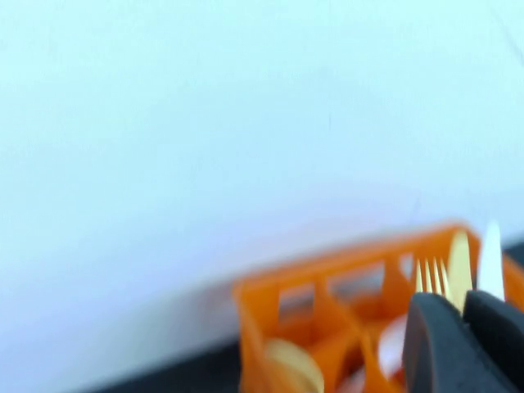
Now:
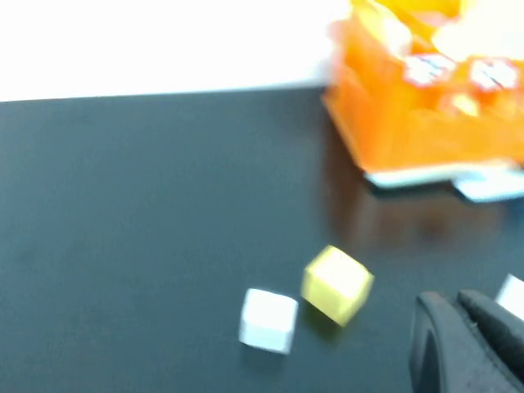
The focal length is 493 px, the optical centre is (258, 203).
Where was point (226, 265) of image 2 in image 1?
out of view
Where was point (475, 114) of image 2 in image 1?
out of view
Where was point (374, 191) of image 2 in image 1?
out of view
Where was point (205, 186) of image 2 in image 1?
out of view
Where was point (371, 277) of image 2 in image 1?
out of view
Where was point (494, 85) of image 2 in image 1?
out of view
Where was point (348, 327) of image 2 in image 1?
out of view
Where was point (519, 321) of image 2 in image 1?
on the gripper
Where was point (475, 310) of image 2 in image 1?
on the gripper
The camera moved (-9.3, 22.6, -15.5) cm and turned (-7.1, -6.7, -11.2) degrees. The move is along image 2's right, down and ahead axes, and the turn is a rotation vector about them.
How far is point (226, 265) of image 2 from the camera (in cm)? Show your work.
In image 1: out of view, so can't triangulate
Estimated depth ≈ 42.0 cm
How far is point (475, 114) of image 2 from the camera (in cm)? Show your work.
In image 1: out of view, so can't triangulate
Estimated depth ≈ 47.6 cm
